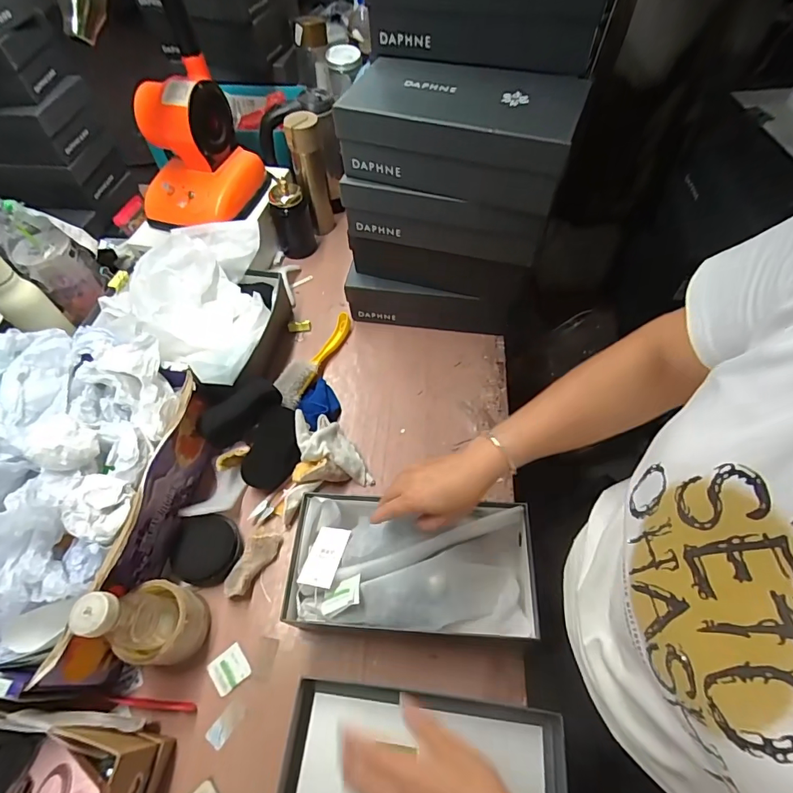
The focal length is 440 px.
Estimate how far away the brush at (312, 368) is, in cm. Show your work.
Opposite edges: (348, 313), (282, 402)
Actual size parallel to the image plane ≈ 20.0 cm
Size in the image = √((348 − 282)² + (402 − 313)²) = 111 px
Depth = focal length × actual size / size in the image = 440 × 20.0 / 111 = 79.3 cm
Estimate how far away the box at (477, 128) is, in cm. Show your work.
Opposite edges: (335, 103), (570, 149)
Actual size parallel to the image plane ≈ 32.3 cm
Size in the image = √((570 − 335)² + (149 − 103)²) = 239 px
Depth = focal length × actual size / size in the image = 440 × 32.3 / 239 = 59.5 cm
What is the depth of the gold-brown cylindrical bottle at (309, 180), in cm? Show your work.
Opposite edges: (297, 111), (322, 236)
Actual size parallel to the image plane ≈ 26.6 cm
Size in the image = √((322 − 297)² + (236 − 111)²) = 127 px
Depth = focal length × actual size / size in the image = 440 × 26.6 / 127 = 92.2 cm
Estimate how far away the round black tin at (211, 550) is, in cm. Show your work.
Opposite edges: (206, 514), (206, 587)
Actual size parallel to the image plane ≈ 10.1 cm
Size in the image = 587 − 514 = 73 px
Depth = focal length × actual size / size in the image = 440 × 10.1 / 73 = 60.9 cm
